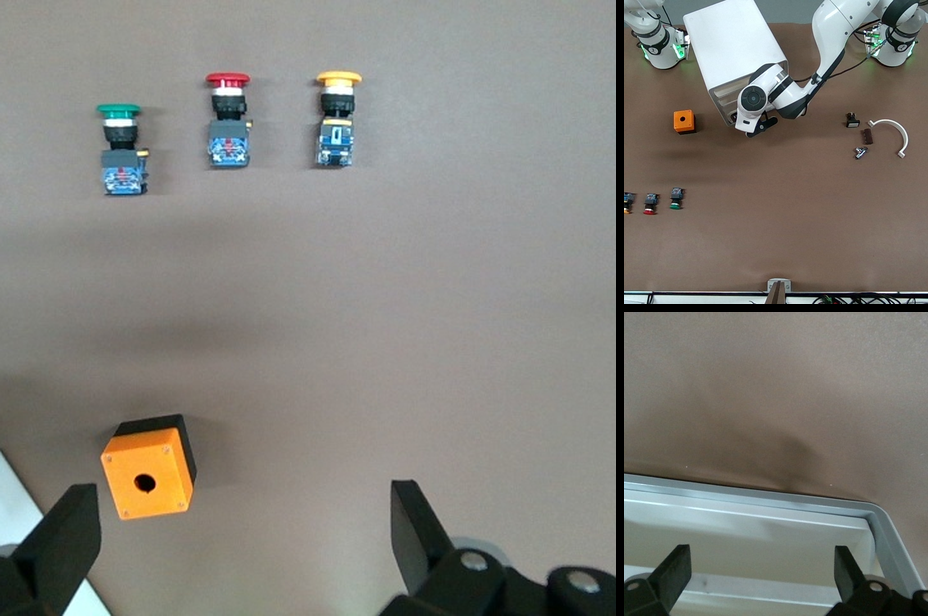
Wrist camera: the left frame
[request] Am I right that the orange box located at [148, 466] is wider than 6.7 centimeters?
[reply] yes
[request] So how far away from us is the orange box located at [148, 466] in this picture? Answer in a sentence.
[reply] From where the picture was taken, the orange box located at [148, 466] is about 48.6 centimeters away.
